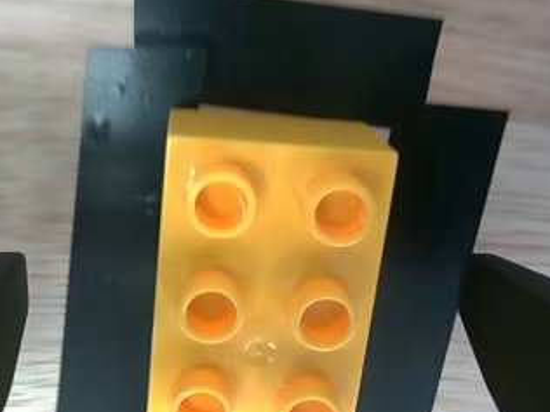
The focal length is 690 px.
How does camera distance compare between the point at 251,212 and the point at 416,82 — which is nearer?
the point at 251,212

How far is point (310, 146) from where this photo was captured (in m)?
0.098

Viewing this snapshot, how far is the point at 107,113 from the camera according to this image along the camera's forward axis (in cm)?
11.5

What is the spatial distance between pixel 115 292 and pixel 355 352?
1.83 inches

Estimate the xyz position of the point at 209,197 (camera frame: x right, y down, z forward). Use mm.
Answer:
(-9, -1, 98)

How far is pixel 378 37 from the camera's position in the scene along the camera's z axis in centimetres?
11.7

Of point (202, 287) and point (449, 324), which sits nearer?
point (202, 287)

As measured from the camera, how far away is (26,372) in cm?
13.1

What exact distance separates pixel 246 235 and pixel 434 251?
0.046 m

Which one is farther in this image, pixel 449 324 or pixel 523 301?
pixel 449 324

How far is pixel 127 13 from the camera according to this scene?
0.111 m

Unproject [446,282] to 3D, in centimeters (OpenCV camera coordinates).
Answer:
(3.1, 1.4, 13.3)

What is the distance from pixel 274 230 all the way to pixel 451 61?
4.6cm

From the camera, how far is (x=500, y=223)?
0.131 m

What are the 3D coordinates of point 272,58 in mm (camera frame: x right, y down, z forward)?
(-1, -25, 116)

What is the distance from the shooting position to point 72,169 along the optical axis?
0.389 feet

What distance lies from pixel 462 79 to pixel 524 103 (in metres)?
0.012

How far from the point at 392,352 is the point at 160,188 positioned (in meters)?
0.055

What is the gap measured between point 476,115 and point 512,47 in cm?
1.3

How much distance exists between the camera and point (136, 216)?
0.122 meters

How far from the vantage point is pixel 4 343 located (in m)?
0.092
